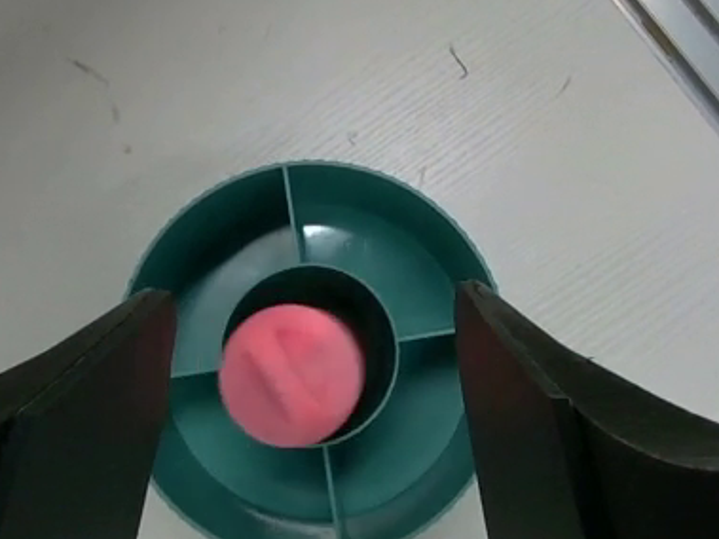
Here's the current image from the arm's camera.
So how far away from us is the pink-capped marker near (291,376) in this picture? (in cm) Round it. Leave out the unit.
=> 22
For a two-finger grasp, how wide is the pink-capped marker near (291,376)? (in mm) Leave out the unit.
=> 44
